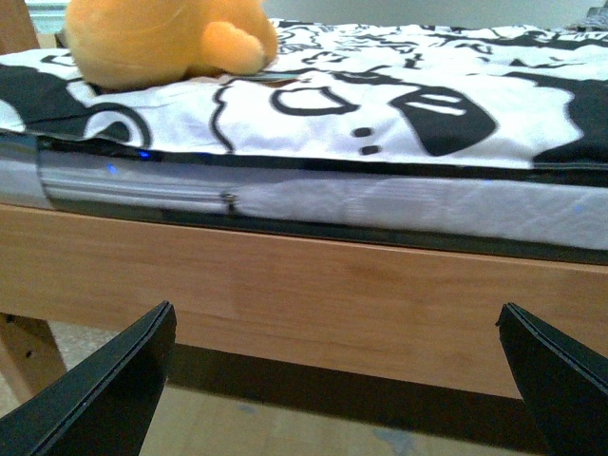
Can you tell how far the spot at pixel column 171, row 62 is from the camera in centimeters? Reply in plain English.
The estimated depth of the spot at pixel column 171, row 62 from the camera is 30.7 centimeters.

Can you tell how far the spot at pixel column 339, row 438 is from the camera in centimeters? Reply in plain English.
The estimated depth of the spot at pixel column 339, row 438 from the camera is 58.3 centimeters.

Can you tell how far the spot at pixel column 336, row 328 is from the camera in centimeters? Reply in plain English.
The estimated depth of the spot at pixel column 336, row 328 from the camera is 33.1 centimeters.

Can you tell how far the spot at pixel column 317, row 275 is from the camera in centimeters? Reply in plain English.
The estimated depth of the spot at pixel column 317, row 275 from the camera is 30.8 centimeters.

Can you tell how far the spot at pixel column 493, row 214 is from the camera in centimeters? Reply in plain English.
The estimated depth of the spot at pixel column 493, row 214 from the camera is 25.8 centimeters.

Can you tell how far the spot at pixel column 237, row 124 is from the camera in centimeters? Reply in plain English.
The estimated depth of the spot at pixel column 237, row 124 from the camera is 27.2 centimeters.

